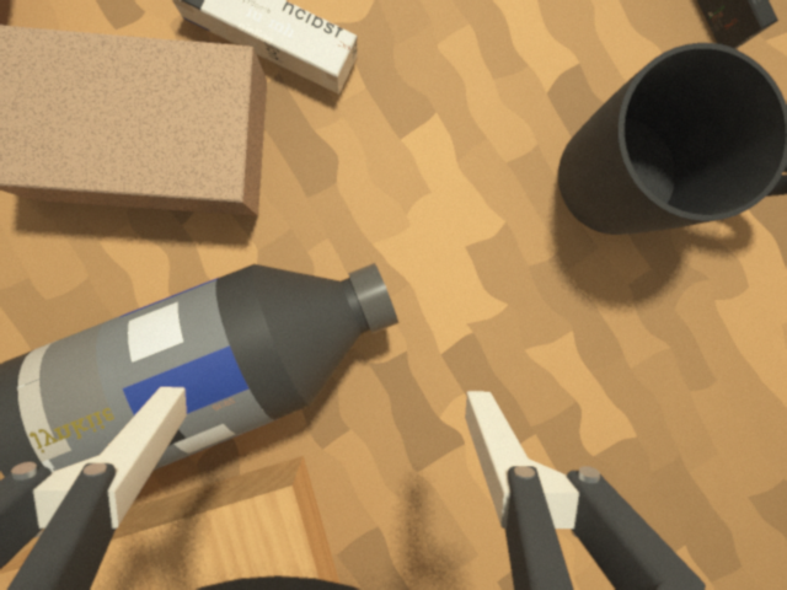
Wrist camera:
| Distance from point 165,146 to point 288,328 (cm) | 9.9 cm |
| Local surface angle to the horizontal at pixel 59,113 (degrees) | 0° |
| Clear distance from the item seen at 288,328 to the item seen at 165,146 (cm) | 2.7 cm |
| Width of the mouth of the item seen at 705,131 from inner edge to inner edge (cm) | 6.6 cm |
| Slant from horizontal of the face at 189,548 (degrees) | 0° |
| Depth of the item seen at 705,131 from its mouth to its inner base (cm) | 7.6 cm |
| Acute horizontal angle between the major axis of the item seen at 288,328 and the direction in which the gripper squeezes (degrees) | 23° |
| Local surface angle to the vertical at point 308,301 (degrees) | 50° |
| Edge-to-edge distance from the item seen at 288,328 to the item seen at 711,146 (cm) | 10.3 cm |
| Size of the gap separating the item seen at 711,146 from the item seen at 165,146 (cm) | 15.1 cm |
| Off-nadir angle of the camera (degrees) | 3° |
